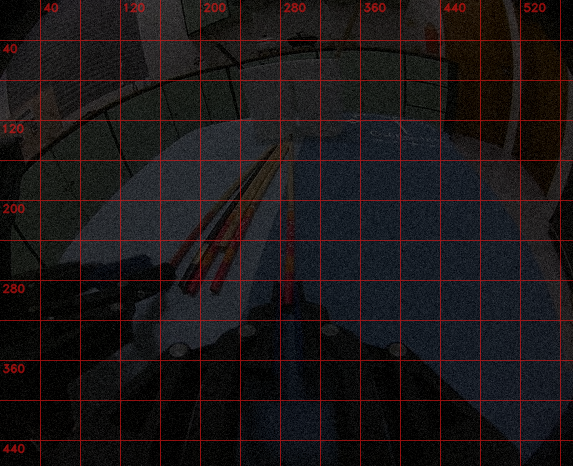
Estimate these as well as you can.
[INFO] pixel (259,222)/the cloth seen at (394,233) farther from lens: Pixel (259,222).
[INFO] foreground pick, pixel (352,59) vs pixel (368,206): Pixel (368,206).
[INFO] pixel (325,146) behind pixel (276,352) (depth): 21.4 cm.
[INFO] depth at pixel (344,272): 13.5 cm.
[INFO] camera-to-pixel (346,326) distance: 10.9 cm.
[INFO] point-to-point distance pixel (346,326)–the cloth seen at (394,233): 8.3 cm.
